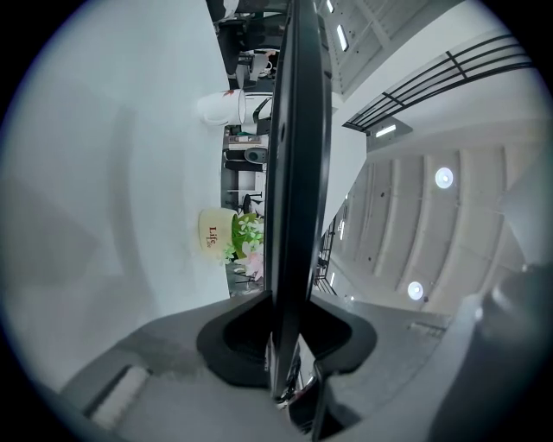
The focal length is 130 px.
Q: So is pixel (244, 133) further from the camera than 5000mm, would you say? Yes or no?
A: No.
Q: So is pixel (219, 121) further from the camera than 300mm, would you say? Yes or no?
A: No.
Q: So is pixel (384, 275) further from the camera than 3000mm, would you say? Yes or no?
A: Yes.
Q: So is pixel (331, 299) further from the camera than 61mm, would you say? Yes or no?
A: Yes.
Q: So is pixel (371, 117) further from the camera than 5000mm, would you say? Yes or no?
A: No.
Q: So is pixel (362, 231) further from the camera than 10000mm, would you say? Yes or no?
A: No.
